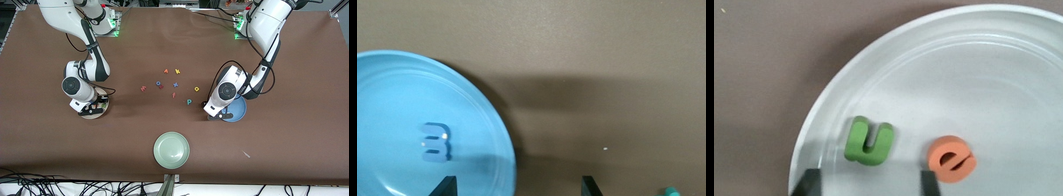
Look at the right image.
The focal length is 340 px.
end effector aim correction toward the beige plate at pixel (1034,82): 88mm right, 48mm up
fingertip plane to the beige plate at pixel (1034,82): 28mm
